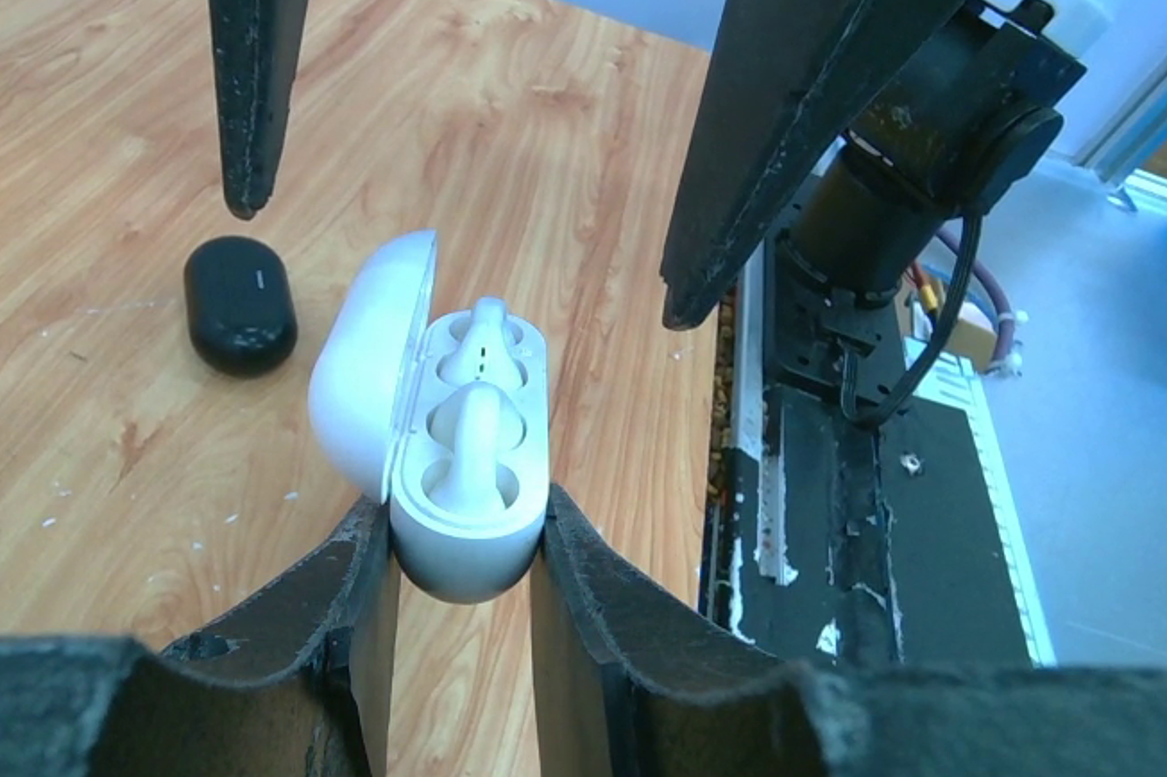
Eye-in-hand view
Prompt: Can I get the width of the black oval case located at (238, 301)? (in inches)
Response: 1.5 inches

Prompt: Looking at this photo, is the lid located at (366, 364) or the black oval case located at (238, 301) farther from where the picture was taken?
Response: The black oval case.

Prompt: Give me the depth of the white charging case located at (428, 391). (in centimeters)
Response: Approximately 12.9 centimeters.

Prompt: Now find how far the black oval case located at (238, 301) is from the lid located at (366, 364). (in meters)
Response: They're about 0.191 meters apart.

